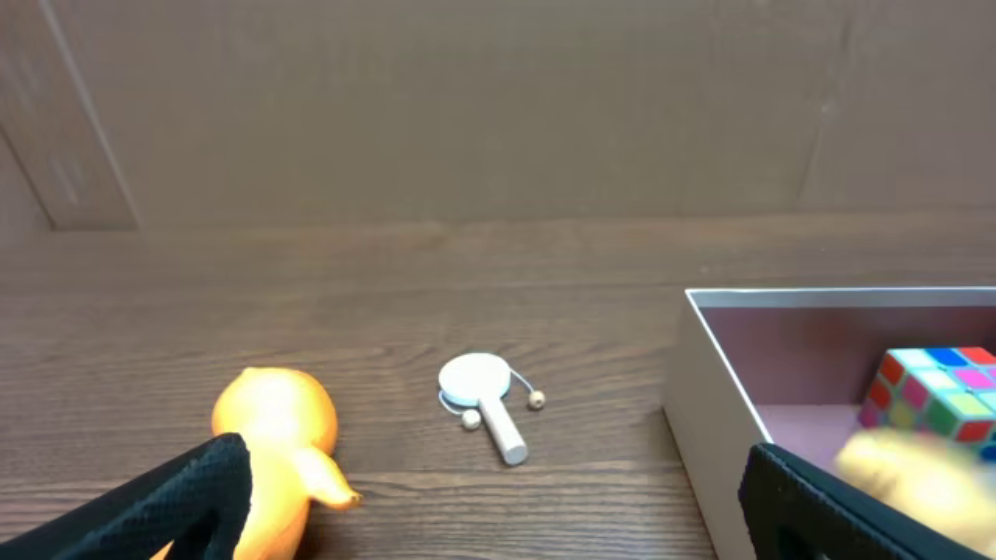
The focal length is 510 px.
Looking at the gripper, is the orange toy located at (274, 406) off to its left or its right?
left
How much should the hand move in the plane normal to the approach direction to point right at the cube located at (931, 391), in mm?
right: 230, then down: 98
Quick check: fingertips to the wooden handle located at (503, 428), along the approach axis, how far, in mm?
164
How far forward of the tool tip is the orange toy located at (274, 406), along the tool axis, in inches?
5.4
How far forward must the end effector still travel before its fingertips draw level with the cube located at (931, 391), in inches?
5.7
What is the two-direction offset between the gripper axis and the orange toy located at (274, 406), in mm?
left: 118, then down: 102
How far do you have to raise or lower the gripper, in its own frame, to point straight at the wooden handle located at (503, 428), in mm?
down: 141
